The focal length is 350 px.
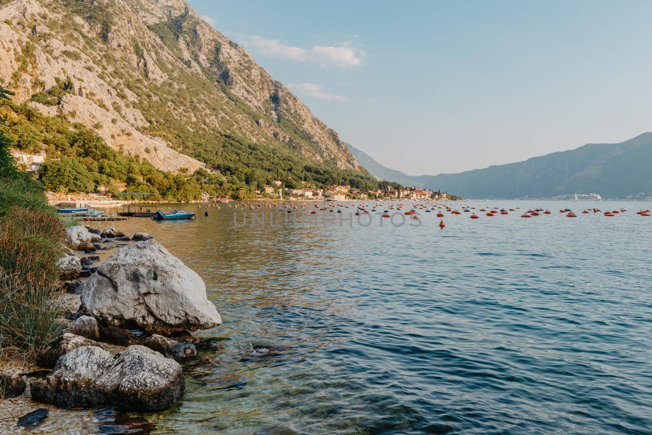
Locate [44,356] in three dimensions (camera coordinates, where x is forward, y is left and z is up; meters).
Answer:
(8.52, 6.83, -3.38)

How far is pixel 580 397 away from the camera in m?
8.09

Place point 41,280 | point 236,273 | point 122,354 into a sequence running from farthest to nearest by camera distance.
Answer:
point 236,273 → point 41,280 → point 122,354

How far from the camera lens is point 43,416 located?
264 inches

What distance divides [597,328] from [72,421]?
15884mm

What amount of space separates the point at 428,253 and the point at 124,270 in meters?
25.7

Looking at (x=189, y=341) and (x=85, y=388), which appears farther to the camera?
(x=189, y=341)

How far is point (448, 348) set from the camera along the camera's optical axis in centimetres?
1101

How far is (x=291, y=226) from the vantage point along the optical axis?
56781mm

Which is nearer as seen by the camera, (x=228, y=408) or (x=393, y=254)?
(x=228, y=408)

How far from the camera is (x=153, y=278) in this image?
37.0ft

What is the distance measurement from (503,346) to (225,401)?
853cm

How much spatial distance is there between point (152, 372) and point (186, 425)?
4.71 ft

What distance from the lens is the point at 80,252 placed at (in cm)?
2761

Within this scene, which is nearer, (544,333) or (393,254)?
(544,333)

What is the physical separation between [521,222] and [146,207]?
3142 inches

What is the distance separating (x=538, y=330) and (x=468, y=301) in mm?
3969

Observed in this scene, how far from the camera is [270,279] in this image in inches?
795

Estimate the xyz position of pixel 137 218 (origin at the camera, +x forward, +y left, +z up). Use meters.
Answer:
(66.38, 35.70, -0.12)

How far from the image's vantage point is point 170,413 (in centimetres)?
726

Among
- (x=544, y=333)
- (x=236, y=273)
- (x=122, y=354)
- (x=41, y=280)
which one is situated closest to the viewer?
(x=122, y=354)

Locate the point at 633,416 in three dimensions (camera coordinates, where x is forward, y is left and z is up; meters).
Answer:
(7.32, -6.41, -4.16)

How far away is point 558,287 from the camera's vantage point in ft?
62.5
